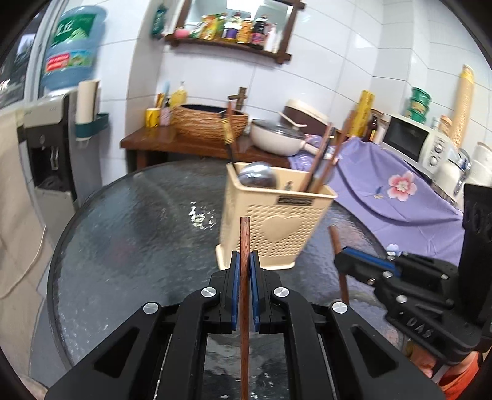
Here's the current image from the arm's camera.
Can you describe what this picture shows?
A robot gripper holds a brown wooden stick in front of a round dark glass table with a cream utensil basket on it, in a white-tiled kitchen with a purple cloth and cookware in the background.
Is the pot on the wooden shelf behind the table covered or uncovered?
Covered with a lid
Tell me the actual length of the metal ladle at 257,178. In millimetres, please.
around 43 millimeters
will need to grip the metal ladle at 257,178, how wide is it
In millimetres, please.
around 29 millimeters
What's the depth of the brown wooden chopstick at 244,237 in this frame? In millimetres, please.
around 125 millimeters
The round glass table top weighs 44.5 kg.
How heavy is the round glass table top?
44.5 kg
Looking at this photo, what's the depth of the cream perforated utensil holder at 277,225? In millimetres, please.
around 242 millimeters
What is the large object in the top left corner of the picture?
It is a big blue water bottle sitting on a water dispenser.
